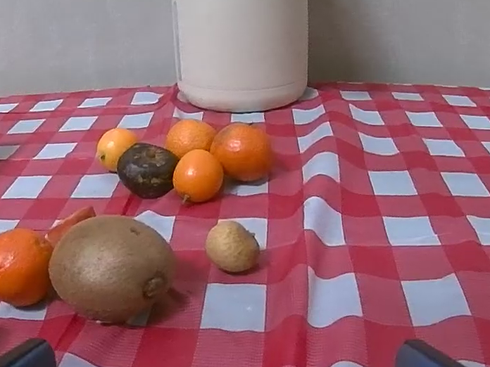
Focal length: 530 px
(1) With focus locked on the dark brown fruit seen at <148, 166>, does the kiwi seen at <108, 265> sit behind the focus or in front of the focus?
Solution: in front of the focus
(2) If y increases upward from the bottom of the image, is the y of the kiwi minus the y of the dark brown fruit seen at <148, 166> positive or negative?
Solution: negative
(3) If both were the same real size, which would look bigger in the photo: the dark brown fruit seen at <148, 166> or the kiwi?
Solution: the kiwi
(4) Taking image rows numbered from the top, is the row of the dark brown fruit seen at <148, 166> minus the row of the kiwi positive or negative?
Solution: negative
